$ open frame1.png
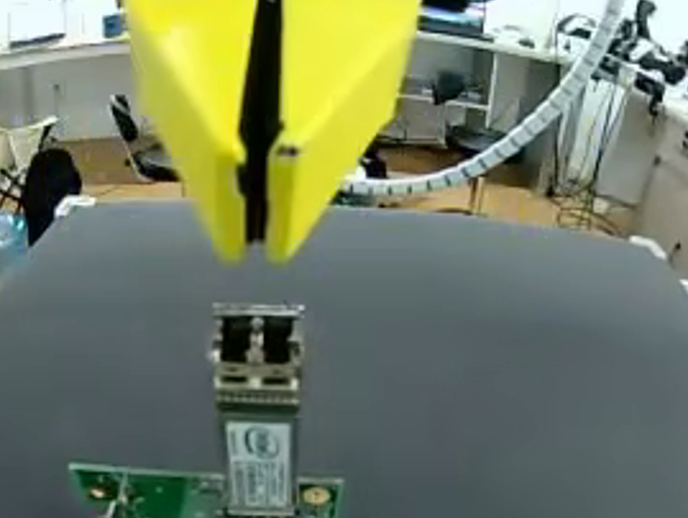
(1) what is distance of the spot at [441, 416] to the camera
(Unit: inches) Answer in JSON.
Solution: {"answer_in": 13.0}
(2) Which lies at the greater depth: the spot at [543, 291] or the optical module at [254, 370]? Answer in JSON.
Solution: {"answer": "spot at [543, 291]"}
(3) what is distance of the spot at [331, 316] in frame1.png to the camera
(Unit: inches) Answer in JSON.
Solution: {"answer_in": 16.0}
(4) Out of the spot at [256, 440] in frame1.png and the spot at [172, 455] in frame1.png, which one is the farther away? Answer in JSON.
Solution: {"answer": "spot at [172, 455] in frame1.png"}
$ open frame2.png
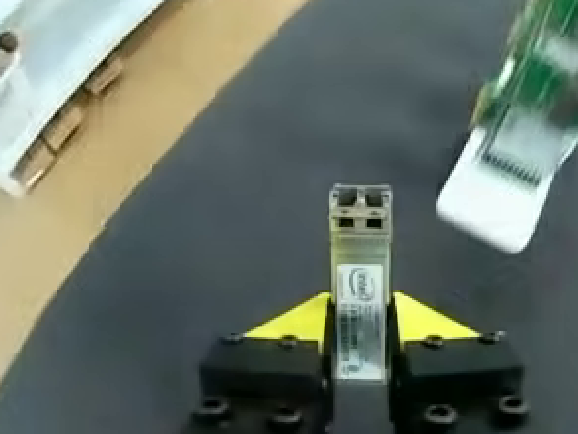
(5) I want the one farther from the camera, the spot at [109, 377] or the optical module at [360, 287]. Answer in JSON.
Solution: {"answer": "spot at [109, 377]"}
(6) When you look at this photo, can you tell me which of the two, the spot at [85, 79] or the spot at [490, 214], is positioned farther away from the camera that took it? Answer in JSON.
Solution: {"answer": "spot at [85, 79]"}
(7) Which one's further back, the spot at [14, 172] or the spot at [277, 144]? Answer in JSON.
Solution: {"answer": "spot at [14, 172]"}
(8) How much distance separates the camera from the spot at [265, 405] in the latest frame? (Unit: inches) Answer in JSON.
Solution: {"answer_in": 3.1}
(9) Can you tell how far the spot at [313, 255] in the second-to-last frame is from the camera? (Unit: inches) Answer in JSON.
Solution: {"answer_in": 19.0}
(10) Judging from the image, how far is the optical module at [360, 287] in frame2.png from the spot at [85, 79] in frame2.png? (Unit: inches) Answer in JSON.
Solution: {"answer_in": 62.0}
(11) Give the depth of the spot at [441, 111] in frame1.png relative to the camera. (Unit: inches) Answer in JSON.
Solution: {"answer_in": 110.2}
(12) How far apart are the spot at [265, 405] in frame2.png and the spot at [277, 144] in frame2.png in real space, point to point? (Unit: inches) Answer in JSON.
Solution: {"answer_in": 11.5}
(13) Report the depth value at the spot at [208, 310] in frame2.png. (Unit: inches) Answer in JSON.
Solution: {"answer_in": 12.2}
